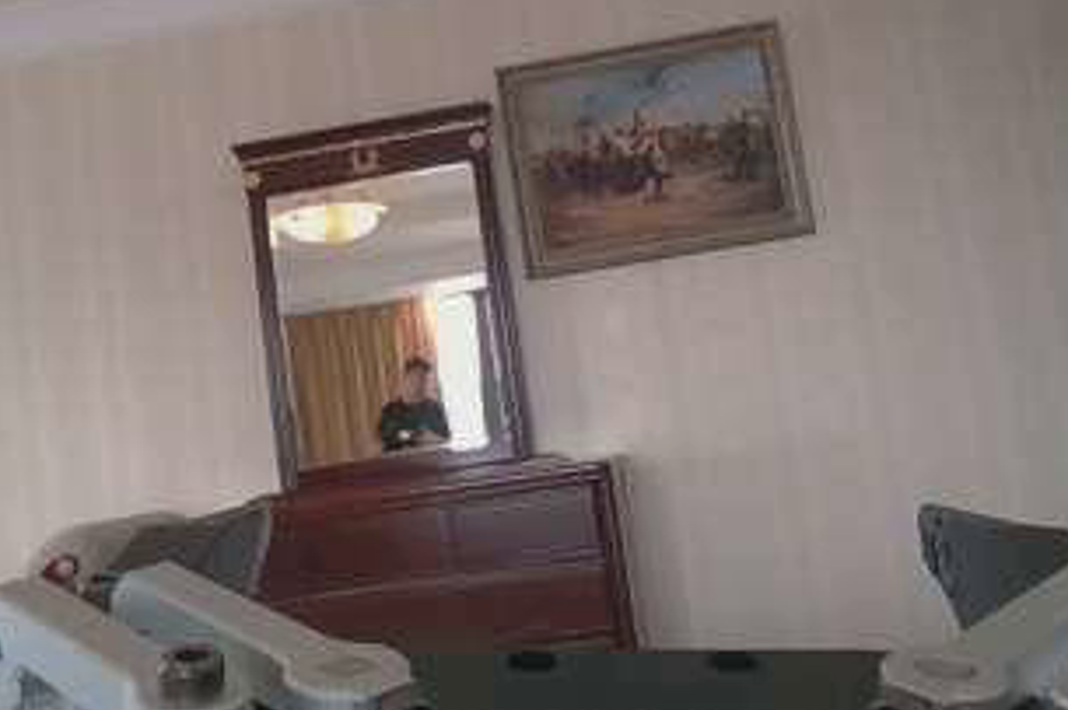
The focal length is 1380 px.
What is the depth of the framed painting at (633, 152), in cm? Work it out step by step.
Actual size: about 76.7 cm
Opposite edges: (515, 172), (795, 126)
Size in pixels = sqrt((795 - 515)^2 + (172 - 126)^2) = 284 px
Depth = focal length * actual size / size in pixels = 1380 * 76.7 / 284 = 372.7 cm
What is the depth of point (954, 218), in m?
3.625
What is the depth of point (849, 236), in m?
3.653
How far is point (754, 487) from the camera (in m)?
3.590
